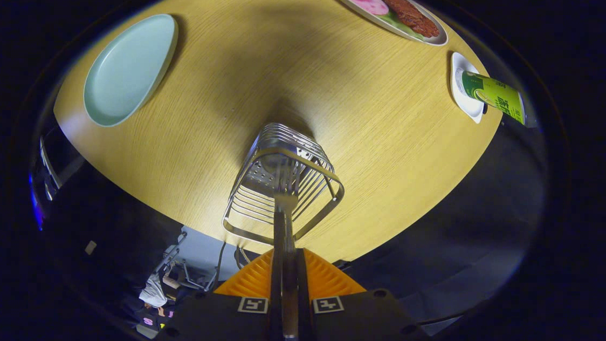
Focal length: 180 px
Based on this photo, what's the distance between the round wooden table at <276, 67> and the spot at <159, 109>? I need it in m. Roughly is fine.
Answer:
0.16 m
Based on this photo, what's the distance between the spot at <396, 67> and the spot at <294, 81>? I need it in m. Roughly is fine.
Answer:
0.13 m
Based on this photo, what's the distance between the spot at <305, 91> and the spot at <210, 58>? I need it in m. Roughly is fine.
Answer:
0.12 m
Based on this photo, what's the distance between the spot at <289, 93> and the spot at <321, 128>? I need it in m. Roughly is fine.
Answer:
0.06 m
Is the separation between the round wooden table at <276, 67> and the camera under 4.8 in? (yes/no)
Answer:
No
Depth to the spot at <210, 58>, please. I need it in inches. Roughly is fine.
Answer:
6 in
